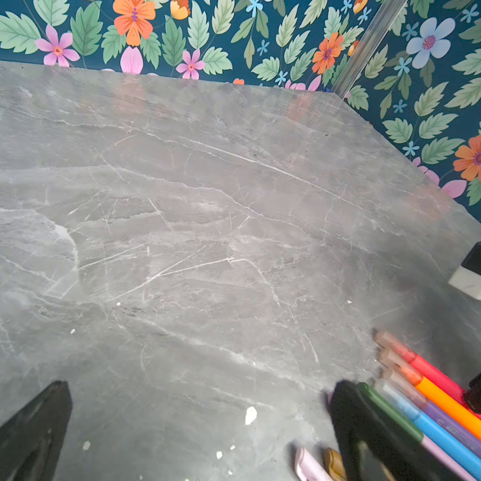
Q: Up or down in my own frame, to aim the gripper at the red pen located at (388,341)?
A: To aim directly at the red pen located at (388,341), the end effector must shift, in its own frame, down.
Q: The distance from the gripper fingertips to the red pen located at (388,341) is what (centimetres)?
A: The fingertips are 28.3 cm from the red pen located at (388,341).
